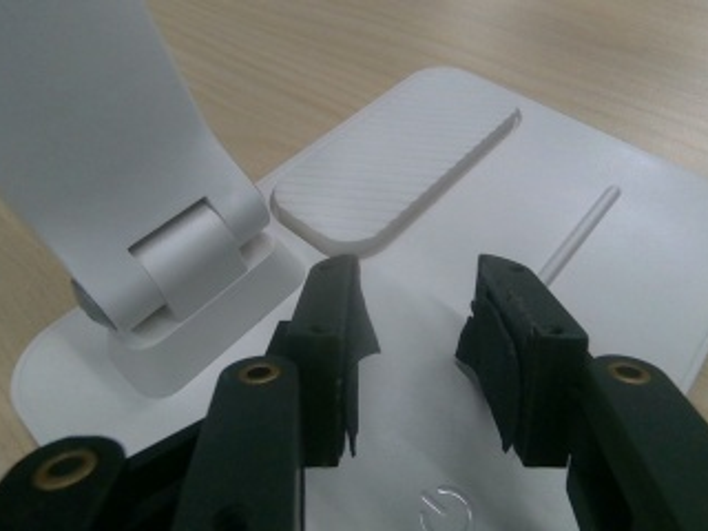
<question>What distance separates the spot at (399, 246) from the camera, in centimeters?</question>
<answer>12.8 centimeters or so.</answer>
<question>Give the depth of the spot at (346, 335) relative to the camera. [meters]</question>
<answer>0.074 meters.</answer>
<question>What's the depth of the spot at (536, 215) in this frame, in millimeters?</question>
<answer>Close to 132 millimeters.</answer>
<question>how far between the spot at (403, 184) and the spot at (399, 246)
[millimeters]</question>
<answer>It's about 20 millimeters.</answer>
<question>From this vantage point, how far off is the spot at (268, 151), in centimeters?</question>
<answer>Maybe 18.3 centimeters.</answer>
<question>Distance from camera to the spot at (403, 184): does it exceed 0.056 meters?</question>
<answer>yes</answer>
